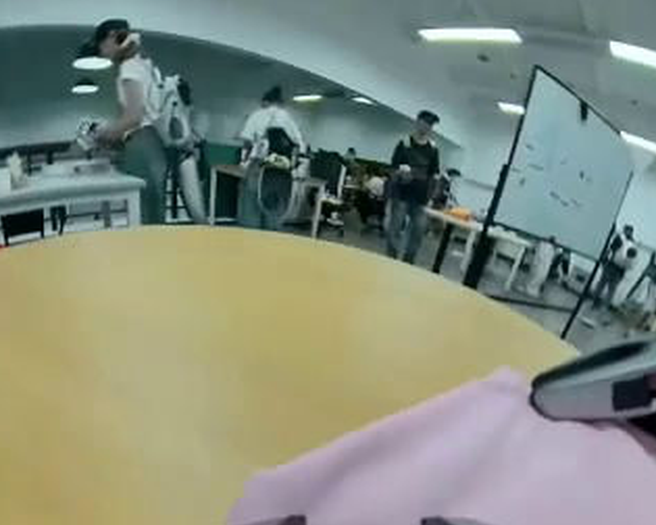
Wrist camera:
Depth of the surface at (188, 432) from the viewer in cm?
14.0 centimetres
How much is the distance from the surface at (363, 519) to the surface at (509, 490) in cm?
7.7 centimetres
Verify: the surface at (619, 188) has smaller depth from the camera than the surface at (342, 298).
no
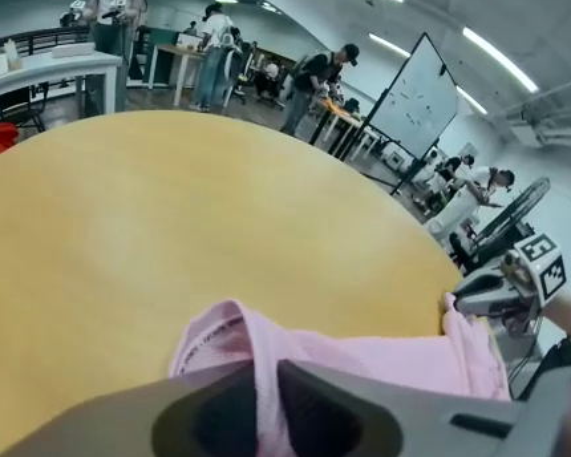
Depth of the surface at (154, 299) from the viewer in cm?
11.3 centimetres
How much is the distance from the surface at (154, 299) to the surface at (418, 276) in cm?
36.0 centimetres
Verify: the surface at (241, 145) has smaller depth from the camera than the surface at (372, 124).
yes
